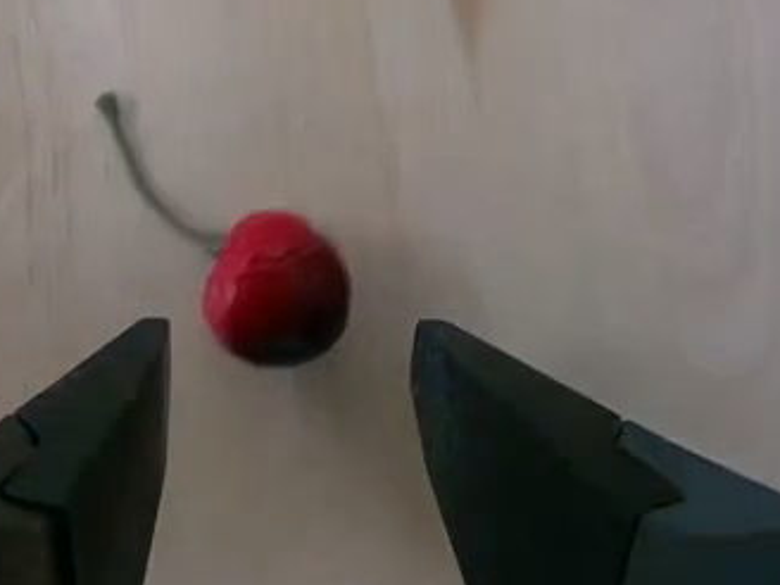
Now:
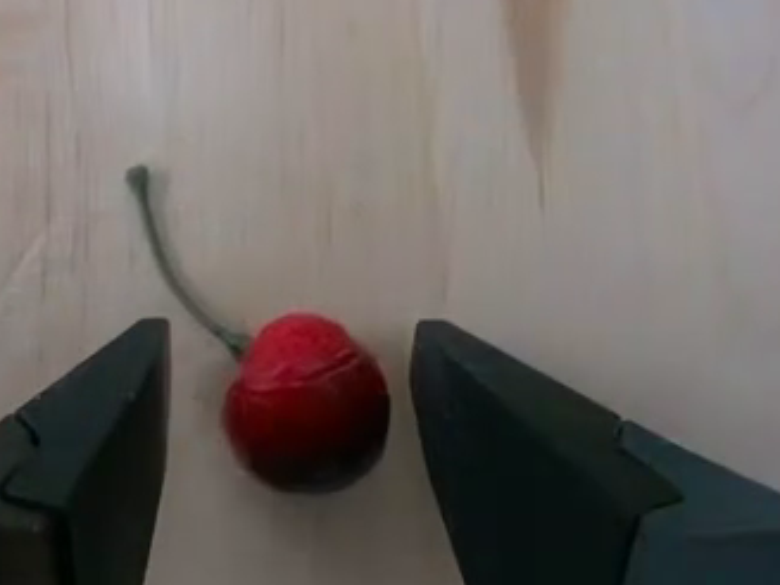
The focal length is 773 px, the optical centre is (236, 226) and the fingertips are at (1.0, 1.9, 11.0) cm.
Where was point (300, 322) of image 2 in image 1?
[267, 217]
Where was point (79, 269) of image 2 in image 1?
[61, 190]
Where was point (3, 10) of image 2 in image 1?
out of view
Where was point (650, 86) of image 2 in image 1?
out of view
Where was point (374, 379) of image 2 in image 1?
[334, 263]
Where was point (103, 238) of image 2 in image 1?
[80, 160]
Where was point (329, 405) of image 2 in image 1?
[294, 286]
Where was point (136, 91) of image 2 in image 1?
[98, 24]
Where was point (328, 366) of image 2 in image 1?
[293, 250]
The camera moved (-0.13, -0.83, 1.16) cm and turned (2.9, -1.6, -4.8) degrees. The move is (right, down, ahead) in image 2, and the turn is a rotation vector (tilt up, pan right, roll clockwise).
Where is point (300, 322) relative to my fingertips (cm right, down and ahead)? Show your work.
Same point in image 1: (267, 217)
Lens distortion: small
Without the rotation = (267, 217) rotated by (-2.9, 1.6, 4.8) degrees = (288, 260)
Disparity in y = 260 - 322 = -62 px
Pixels from centre = 260 - 226 = 34 px
Depth = (focal length · move down - pixels from centre · move ahead) / disparity = (773 · (-0.83) - 34 · 1.16) / (-62) = (-641.59 - 39.44) / (-62) = -681.03 / (-62) = 11.0 cm
Right of the camera = (x - centre x) · depth / focal length = (300 - 236) · 11.0 / 773 = 0.9 cm
Down from the camera = (y - centre y) · depth / focal length = (322 - 226) · 11.0 / 773 = 1.4 cm
From the fingertips = (right, down, depth) - fingertips = (0.9, 1.4, 11.0) - (1.0, 1.9, 11.0) = (-0.1, -0.5, 0.0) cm
Between the fingers? yes
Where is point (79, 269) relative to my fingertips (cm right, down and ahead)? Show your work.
Same point in image 1: (61, 190)
Lens distortion: small
Without the rotation = (61, 190) rotated by (-2.9, 1.6, 4.8) degrees = (86, 216)
Disparity in y = 216 - 269 = -53 px
Pixels from centre = 216 - 226 = -10 px
Depth = (focal length · move down - pixels from centre · move ahead) / disparity = (773 · (-0.83) - (-10) · 1.16) / (-53) = (-641.59 - (-11.6)) / (-53) = -629.99 / (-53) = 11.9 cm
Right of the camera = (x - centre x) · depth / focal length = (79 - 236) · 11.9 / 773 = -2.4 cm
Down from the camera = (y - centre y) · depth / focal length = (269 - 226) · 11.9 / 773 = 0.7 cm
From the fingertips = (right, down, depth) - fingertips = (-2.4, 0.7, 11.9) - (1.0, 1.9, 11.0) = (-3.4, -1.2, 0.9) cm
Between the fingers? maybe
